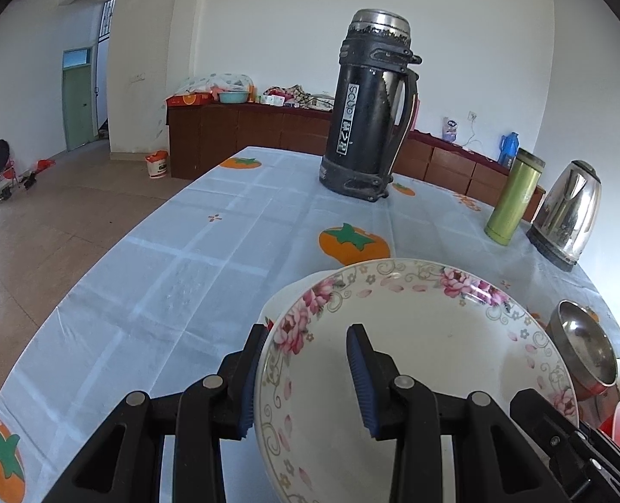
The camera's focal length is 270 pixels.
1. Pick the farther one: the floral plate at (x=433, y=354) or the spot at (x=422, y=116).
The spot at (x=422, y=116)
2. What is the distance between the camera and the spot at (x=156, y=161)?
234.8 centimeters
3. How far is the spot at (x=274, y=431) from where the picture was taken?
7.6 centimeters
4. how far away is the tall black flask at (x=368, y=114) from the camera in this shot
36.2 centimeters
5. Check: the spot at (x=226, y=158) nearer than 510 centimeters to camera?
Yep
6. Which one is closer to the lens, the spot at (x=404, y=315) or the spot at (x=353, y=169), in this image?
The spot at (x=404, y=315)
